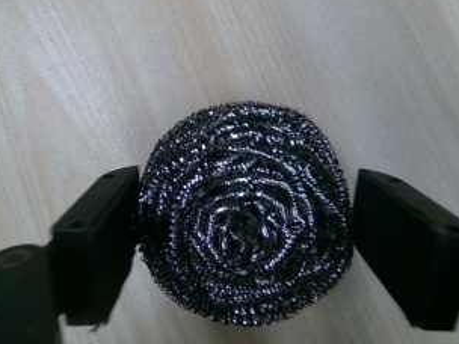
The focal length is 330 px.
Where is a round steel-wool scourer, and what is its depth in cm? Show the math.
Location: (243, 199)
Endpoints: (240, 103), (250, 324)
Span in the image = √((250 − 240)² + (324 − 103)²) = 221 px
Real span ≈ 5.6 cm
Depth = focal length × real span / span in the image = 330 × 5.6 / 221 = 8.4 cm
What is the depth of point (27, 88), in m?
0.118
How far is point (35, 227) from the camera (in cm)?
12.1
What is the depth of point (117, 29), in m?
0.116
